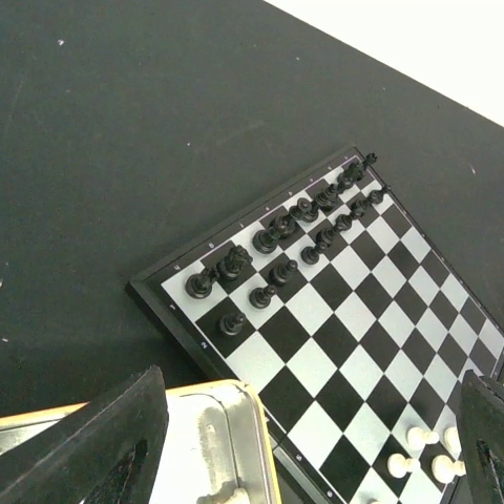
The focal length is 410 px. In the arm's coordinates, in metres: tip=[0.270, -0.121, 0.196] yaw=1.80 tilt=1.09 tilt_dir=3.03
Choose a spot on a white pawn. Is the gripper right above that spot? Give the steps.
White pawn: at (418, 438)
Where the gripper would land: (136, 454)
Gap right in the image ≈ 0.201 m
Gap up in the image ≈ 0.023 m
Image right, in the arm's axes = (cos(yaw), sin(yaw)) = (cos(1.80), sin(1.80)) = (-0.227, 0.974)
Image up, in the arm's axes = (-sin(yaw), cos(yaw)) = (-0.974, -0.227)
Move = gap right · image right + gap up · image up = 0.201 · (-0.227, 0.974) + 0.023 · (-0.974, -0.227) = (-0.068, 0.191) m
Target = tip + move = (0.270, -0.121) + (-0.068, 0.191) = (0.202, 0.070) m
Distance to move = √((-0.068)² + 0.191²) = 0.203 m
Lined up (within 0.02 m)? 0.203 ≥ 0.02, so no
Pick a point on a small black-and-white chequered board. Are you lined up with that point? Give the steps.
Small black-and-white chequered board: at (357, 357)
Where the gripper would land: (136, 454)
Gap right in the image ≈ 0.149 m
Gap up in the image ≈ 0.078 m
Image right, in the arm's axes = (cos(yaw), sin(yaw)) = (cos(1.80), sin(1.80)) = (-0.227, 0.974)
Image up, in the arm's axes = (-sin(yaw), cos(yaw)) = (-0.974, -0.227)
Move = gap right · image right + gap up · image up = 0.149 · (-0.227, 0.974) + 0.078 · (-0.974, -0.227) = (-0.110, 0.127) m
Target = tip + move = (0.270, -0.121) + (-0.110, 0.127) = (0.160, 0.006) m
Distance to move = √((-0.110)² + 0.127²) = 0.168 m
Lined up (within 0.02 m)? 0.168 ≥ 0.02, so no
